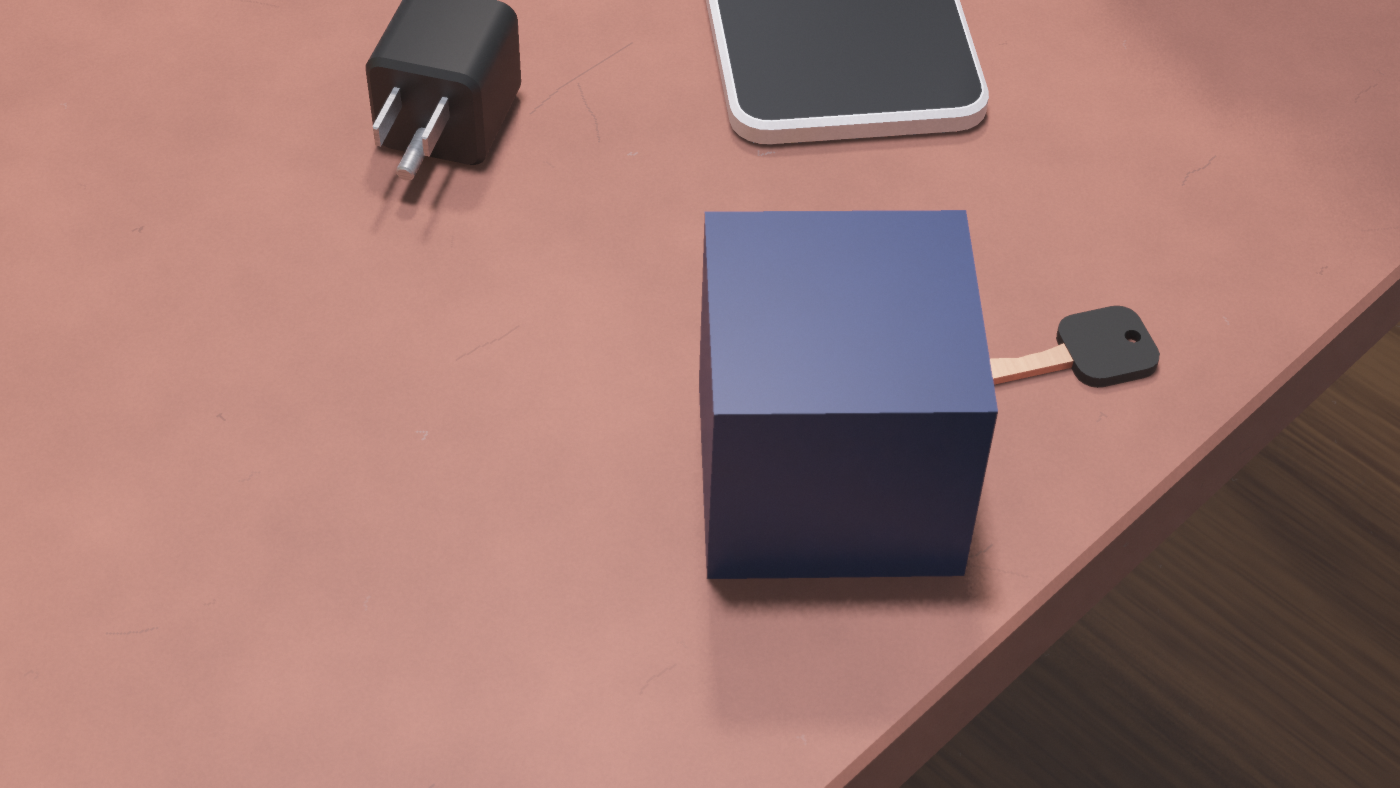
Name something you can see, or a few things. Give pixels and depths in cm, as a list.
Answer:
- key [1090,350]: 49.7 cm
- plug [443,80]: 51.5 cm

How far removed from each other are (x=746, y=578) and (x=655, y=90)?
160mm

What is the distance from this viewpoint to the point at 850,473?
0.43m

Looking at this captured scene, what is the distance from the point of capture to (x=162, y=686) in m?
0.43

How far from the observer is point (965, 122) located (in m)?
0.55

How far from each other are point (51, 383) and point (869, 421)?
0.20m

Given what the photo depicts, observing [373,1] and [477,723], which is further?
[373,1]

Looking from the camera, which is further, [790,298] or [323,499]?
[323,499]

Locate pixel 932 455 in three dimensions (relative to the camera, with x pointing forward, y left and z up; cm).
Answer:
(42.5, -4.7, -1.3)

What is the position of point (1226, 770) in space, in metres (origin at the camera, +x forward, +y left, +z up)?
(1.207, -0.304, -0.218)

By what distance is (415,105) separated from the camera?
52.5cm

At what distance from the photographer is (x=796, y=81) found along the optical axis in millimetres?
549

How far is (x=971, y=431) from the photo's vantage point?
41.9cm

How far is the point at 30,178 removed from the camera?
53.1 cm

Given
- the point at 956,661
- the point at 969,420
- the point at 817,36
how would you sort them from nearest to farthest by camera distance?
the point at 969,420
the point at 956,661
the point at 817,36

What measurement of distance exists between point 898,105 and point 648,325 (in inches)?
3.78

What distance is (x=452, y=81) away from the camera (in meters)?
0.52

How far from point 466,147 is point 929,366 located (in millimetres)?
162
